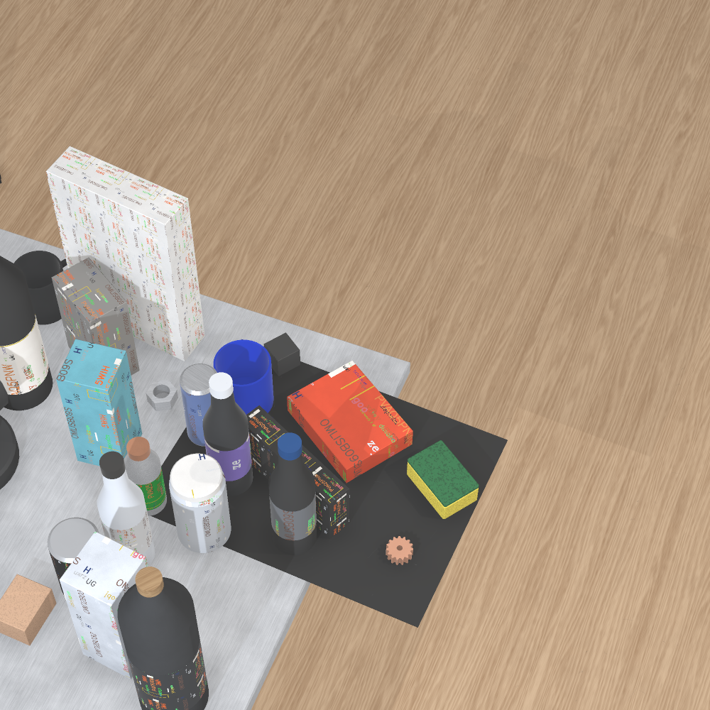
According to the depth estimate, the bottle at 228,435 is 1.99 m from the camera.
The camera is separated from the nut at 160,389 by 2.20 m.
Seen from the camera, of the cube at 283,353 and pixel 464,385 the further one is pixel 464,385.
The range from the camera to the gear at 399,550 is 2.06 m.
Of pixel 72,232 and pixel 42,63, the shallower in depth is pixel 72,232.
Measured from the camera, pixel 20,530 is 2.07 m away.
